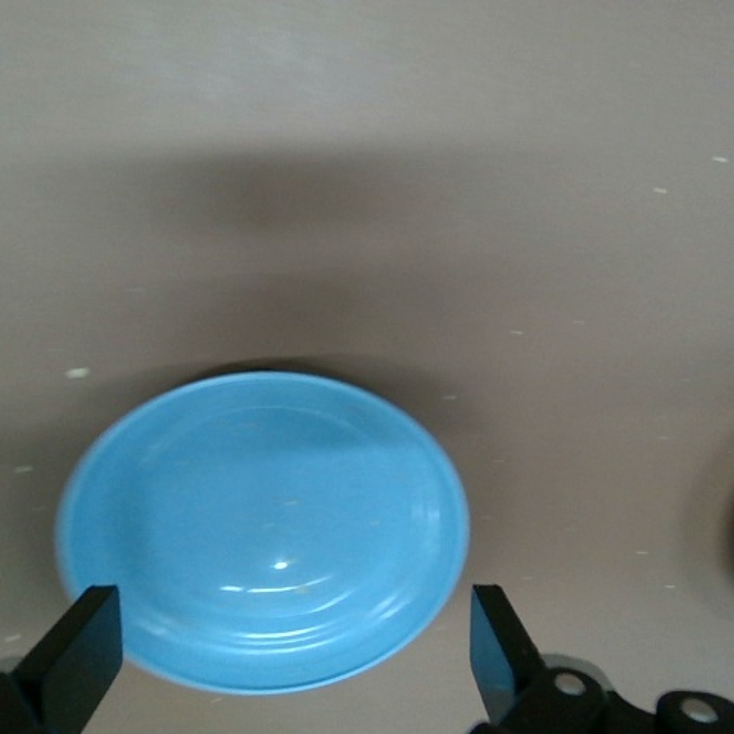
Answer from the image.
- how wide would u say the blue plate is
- 7.9 inches
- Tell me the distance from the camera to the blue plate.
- 12.3 inches
